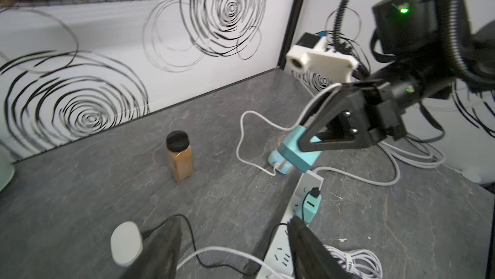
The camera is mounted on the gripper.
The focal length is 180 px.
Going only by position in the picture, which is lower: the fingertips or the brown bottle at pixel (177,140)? the fingertips
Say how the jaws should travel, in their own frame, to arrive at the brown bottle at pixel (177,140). left by 4.1 inches, then down by 4.0 inches, then forward by 9.0 inches
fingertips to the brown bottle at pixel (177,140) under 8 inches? no
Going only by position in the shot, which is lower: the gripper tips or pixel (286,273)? pixel (286,273)
